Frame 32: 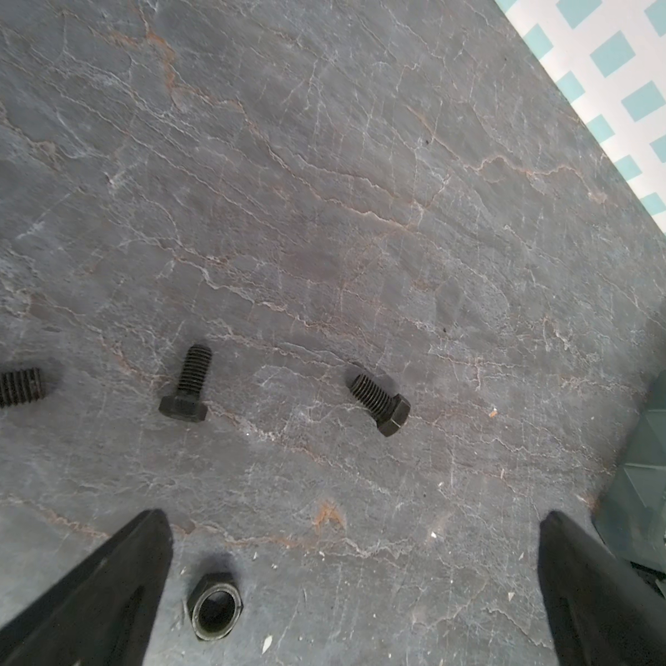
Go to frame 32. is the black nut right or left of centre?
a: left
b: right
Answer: a
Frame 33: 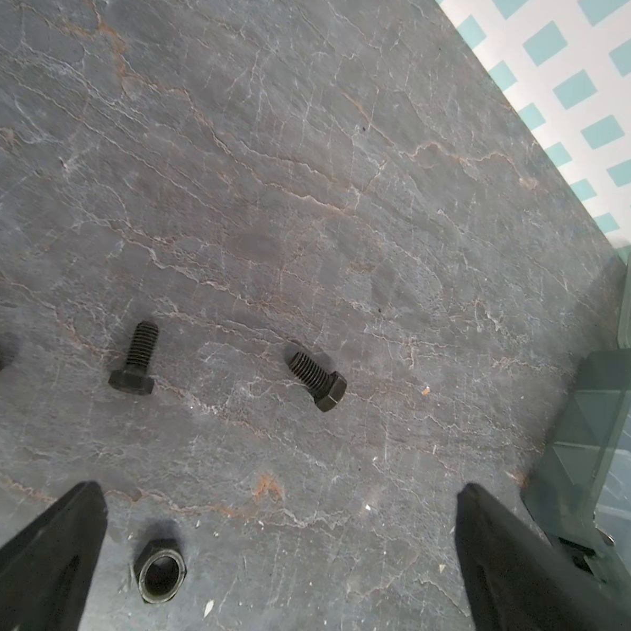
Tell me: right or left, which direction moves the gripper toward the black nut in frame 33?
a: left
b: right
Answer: a
